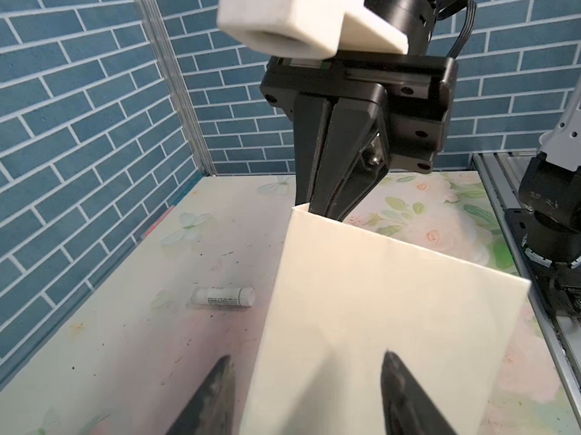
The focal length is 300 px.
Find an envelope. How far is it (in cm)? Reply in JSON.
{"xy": [368, 295], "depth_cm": 12.1}
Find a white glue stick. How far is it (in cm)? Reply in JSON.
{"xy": [206, 295], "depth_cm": 47.4}
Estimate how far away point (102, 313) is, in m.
0.51
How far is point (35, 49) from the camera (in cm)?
49.3
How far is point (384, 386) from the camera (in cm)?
8.4
